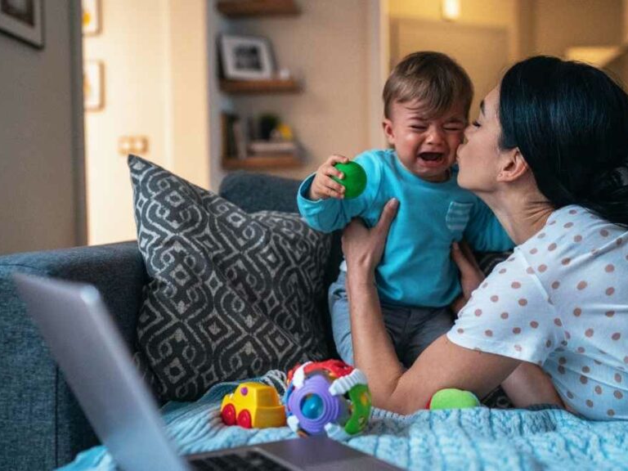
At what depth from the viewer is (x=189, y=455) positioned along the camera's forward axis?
98 centimetres

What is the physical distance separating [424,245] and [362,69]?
10.8 ft

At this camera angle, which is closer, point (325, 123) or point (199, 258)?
point (199, 258)

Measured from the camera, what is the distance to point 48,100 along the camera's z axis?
2.90 metres

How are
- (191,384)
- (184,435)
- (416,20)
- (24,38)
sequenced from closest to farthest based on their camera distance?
(184,435) → (191,384) → (24,38) → (416,20)

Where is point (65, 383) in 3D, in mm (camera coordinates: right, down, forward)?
(-382, 227, 1209)

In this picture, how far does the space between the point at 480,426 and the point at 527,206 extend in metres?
0.40

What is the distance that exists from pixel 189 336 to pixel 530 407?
0.63m

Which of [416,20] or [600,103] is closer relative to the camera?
[600,103]

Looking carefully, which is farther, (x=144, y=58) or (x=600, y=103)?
(x=144, y=58)

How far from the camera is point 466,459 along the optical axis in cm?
99

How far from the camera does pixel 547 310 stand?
115 centimetres

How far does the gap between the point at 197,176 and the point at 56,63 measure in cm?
162

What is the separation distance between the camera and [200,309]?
1.48m

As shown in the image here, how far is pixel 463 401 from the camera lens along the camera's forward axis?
1.22 m

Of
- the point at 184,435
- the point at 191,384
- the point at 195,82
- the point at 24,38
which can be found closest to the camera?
the point at 184,435

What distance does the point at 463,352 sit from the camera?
47.2 inches

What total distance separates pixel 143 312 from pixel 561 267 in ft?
2.48

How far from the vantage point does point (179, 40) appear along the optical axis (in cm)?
447

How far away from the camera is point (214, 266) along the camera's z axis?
1540mm

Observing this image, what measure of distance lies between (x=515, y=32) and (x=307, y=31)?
279 cm

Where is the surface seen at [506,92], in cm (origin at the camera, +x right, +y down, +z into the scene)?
(32, -24, 128)

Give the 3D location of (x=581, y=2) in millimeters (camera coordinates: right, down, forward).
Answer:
(2452, -2137, 7090)
